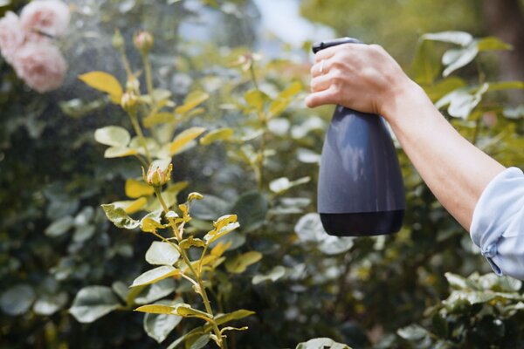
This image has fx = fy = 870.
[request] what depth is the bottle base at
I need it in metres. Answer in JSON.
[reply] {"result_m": 1.066}
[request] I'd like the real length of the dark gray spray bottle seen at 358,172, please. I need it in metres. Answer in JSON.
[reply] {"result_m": 0.243}
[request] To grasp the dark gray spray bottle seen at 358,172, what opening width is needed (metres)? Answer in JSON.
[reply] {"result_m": 0.098}
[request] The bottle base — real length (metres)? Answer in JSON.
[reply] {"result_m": 0.097}
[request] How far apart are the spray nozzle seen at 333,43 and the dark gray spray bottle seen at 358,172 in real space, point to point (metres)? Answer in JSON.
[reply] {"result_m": 0.170}
